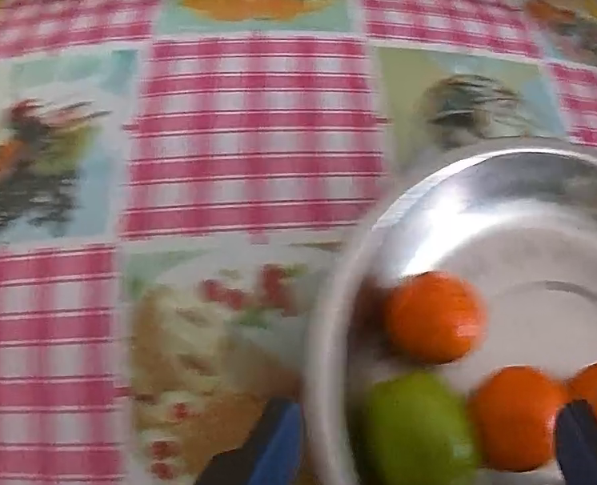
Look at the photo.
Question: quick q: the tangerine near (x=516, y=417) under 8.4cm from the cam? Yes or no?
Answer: No

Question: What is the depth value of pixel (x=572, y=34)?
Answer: I'd say 30cm.

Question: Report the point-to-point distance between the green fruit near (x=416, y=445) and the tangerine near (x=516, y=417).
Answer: It comes to 4cm.

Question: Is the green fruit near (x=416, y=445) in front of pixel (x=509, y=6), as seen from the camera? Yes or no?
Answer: Yes

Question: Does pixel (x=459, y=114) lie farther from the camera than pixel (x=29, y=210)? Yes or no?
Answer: Yes

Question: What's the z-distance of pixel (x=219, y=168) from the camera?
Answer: About 22cm from the camera.

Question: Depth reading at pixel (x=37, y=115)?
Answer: 23cm or so.

